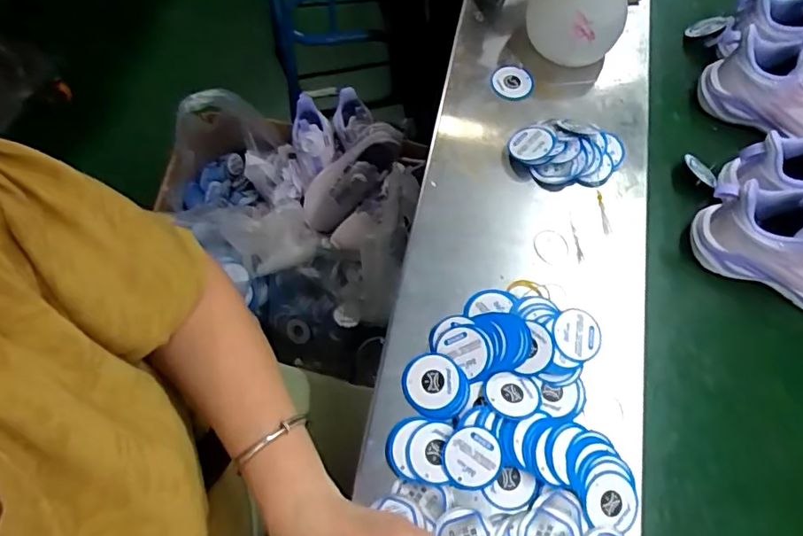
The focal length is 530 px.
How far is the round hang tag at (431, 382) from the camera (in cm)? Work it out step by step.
Endpoints: (402, 386), (468, 386)
Real span ≈ 5.8 cm
Span in pixels = 468 - 402 = 66 px
Distance = focal length * real span / span in pixels = 530 * 5.8 / 66 = 46.6 cm
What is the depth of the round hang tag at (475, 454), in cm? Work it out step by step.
Endpoints: (473, 426), (473, 490)
Real span ≈ 5.2 cm
Span in pixels = 490 - 426 = 64 px
Distance = focal length * real span / span in pixels = 530 * 5.2 / 64 = 43.1 cm
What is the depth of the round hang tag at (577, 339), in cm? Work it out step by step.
Endpoints: (577, 308), (577, 362)
Real span ≈ 4.8 cm
Span in pixels = 362 - 308 = 54 px
Distance = focal length * real span / span in pixels = 530 * 4.8 / 54 = 47.1 cm
